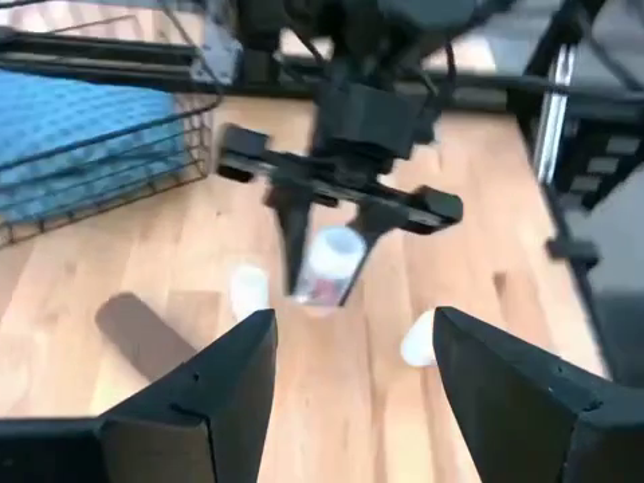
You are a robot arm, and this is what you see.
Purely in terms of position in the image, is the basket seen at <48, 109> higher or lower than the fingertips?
Higher.
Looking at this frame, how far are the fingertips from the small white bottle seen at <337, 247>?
5.9 in.
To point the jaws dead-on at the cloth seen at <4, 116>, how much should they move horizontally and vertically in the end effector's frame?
11.4 in left; 1.3 in up.
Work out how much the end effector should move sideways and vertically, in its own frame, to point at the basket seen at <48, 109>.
10.3 in left; 1.5 in up.
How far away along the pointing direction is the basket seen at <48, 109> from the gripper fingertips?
12.8 in.
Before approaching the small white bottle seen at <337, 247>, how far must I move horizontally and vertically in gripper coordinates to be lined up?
0.1 in right; 1.3 in down.
